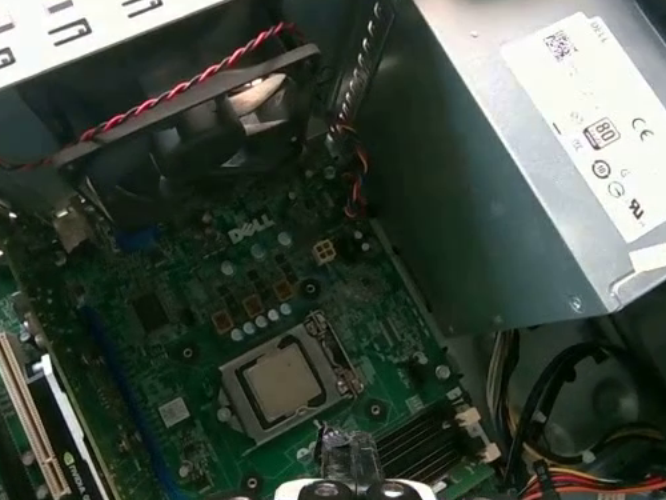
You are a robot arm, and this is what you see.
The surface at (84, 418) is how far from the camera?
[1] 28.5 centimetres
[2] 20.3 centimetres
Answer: 2
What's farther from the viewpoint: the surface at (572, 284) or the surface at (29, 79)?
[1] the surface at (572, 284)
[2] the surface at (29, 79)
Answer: 1
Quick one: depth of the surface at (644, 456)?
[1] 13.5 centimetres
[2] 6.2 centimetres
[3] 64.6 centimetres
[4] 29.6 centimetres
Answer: 4
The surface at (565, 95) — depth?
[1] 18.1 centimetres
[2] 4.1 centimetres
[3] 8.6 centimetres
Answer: 1
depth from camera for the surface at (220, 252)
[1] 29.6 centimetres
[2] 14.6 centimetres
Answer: 1
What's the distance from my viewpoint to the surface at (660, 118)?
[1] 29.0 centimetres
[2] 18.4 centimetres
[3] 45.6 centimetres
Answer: 2
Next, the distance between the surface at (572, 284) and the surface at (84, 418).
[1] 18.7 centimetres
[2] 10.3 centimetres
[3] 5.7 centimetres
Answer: 1
